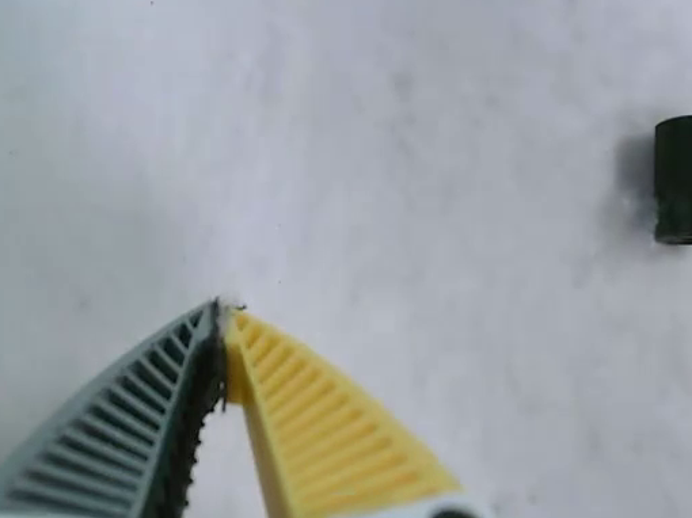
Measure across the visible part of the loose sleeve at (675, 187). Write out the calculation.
Physical size ≈ 3.4 cm
Edges: (675, 118), (675, 244)
Apparent size = 244 - 118 = 126 px
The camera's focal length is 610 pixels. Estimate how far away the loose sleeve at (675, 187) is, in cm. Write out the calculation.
Distance = focal length · physical size / apparent size = 610 · 3.4 / 126 = 16.5 cm
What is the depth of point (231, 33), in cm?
19.7
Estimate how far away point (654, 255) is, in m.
0.174
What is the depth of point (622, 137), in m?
0.179
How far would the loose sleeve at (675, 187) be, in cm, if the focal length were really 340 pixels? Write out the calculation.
Distance = focal length · physical size / apparent size = 340 · 3.4 / 126 = 9.2 cm
